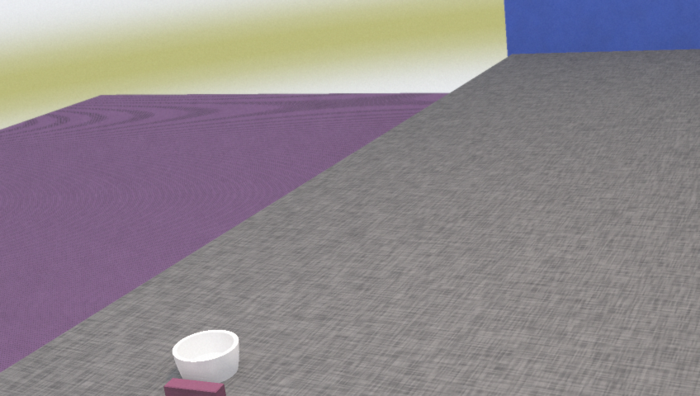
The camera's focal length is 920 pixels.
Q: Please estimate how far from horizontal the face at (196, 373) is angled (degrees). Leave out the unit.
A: 80
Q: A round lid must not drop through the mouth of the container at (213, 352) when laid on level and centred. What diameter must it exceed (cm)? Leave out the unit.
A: 5.4
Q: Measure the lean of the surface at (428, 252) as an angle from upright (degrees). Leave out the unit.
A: 90
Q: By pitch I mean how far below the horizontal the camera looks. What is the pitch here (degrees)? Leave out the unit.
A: 18
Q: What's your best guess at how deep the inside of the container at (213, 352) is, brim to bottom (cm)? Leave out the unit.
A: 2.1
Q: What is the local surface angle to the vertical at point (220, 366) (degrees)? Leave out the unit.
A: 9
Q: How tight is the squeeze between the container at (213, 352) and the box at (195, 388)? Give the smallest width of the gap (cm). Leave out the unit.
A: 0.8
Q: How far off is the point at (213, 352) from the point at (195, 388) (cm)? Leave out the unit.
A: 7.8
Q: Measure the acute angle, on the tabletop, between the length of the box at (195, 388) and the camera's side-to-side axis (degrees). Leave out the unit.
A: 22
